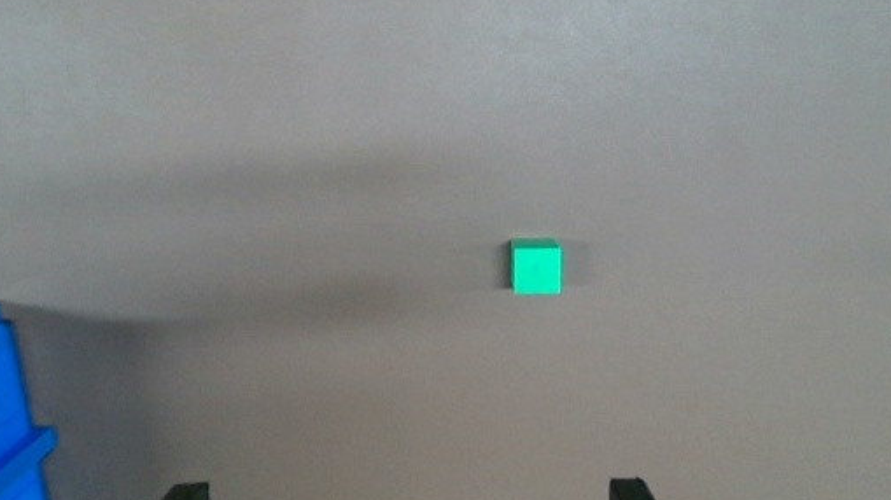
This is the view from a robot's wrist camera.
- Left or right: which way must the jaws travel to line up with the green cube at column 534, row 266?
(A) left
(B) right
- B
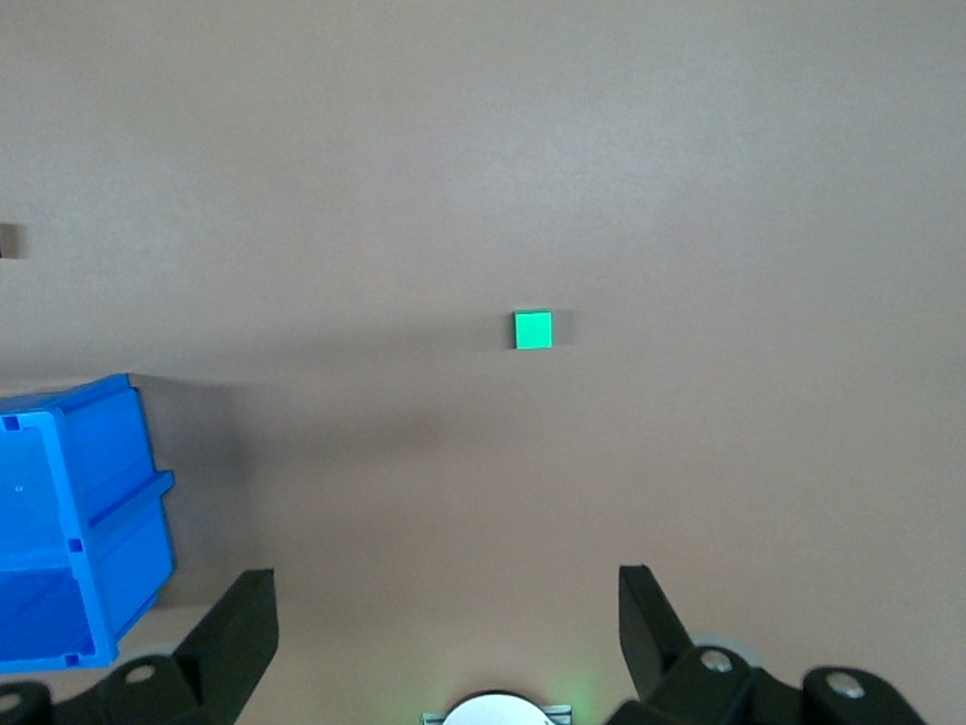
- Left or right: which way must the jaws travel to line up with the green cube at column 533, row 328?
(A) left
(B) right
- B
